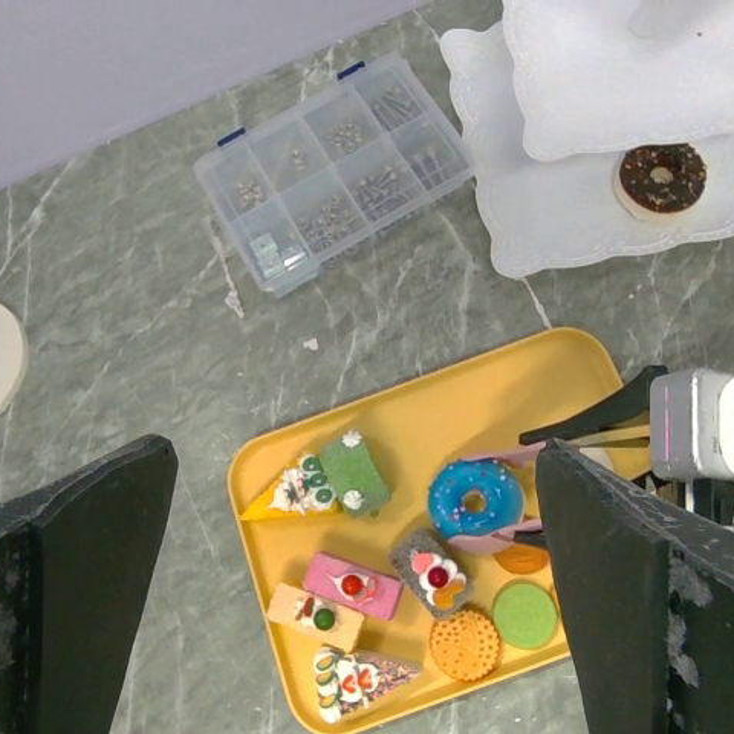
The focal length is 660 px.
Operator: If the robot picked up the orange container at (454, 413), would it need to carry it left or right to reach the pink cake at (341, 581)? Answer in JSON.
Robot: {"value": "left"}
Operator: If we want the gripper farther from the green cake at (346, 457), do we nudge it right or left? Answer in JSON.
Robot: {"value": "right"}
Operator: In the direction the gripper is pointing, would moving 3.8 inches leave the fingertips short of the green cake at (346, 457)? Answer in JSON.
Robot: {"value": true}
